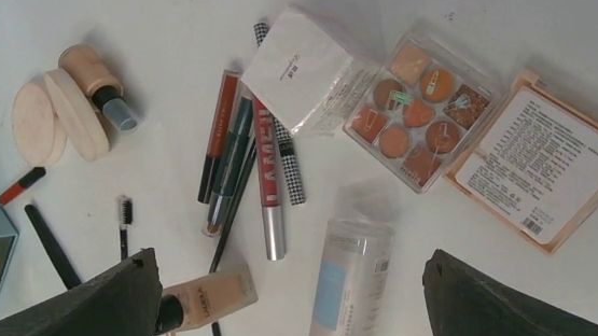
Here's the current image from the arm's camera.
Approaching the tan foundation bottle at column 199, row 301 to sweep it over to the palette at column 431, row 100: come at it from the left or right, in camera terms?
left

A robot computes the horizontal offset from the tan foundation bottle at column 199, row 301 to the palette in image pixels, with x increasing rightward. Is that offset negative or positive?
positive

Reading the photo row by row from the bottom, which of the palette or the tan foundation bottle at column 199, row 301 would you reach first?
the tan foundation bottle

